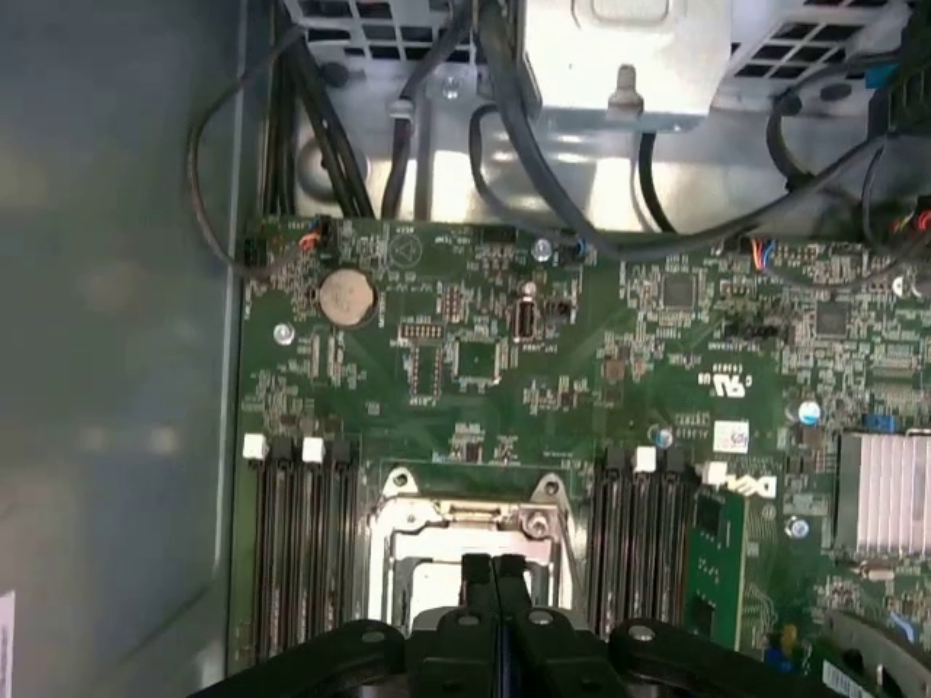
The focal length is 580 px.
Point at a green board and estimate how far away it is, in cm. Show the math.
Pixel: (696, 348)
Endpoints: (239, 400), (835, 463)
Span in pixels = sqrt((835 - 239)^2 + (463 - 400)^2) = 599 px
Actual span ≈ 22.4 cm
Distance from the camera = focal length * actual span / span in pixels = 580 * 22.4 / 599 = 21.7 cm
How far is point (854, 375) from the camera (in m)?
0.214
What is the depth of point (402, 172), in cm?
22.9
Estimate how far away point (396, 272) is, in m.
0.215
